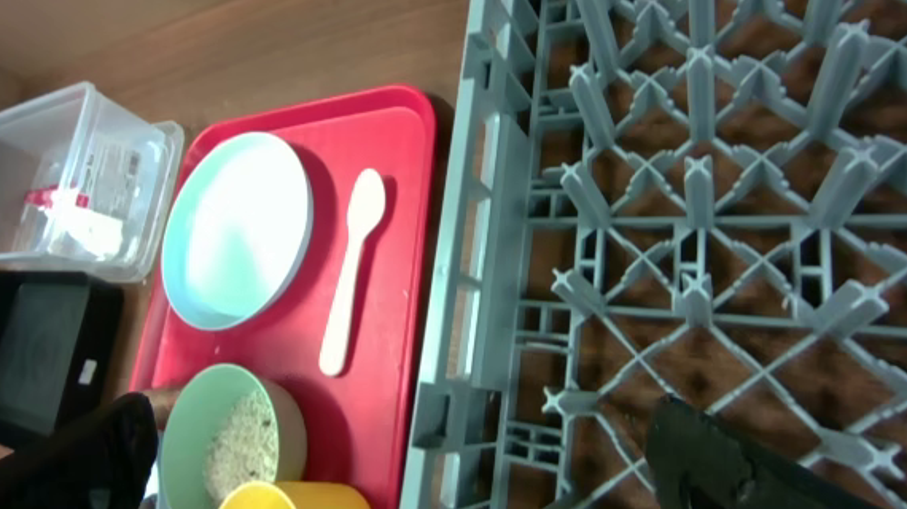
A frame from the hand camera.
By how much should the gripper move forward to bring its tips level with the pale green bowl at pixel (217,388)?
About 241 millimetres, forward only.
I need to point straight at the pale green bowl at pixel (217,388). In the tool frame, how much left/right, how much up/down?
The gripper should go 145 millimetres left and 208 millimetres down.
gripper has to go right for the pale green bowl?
Nope.
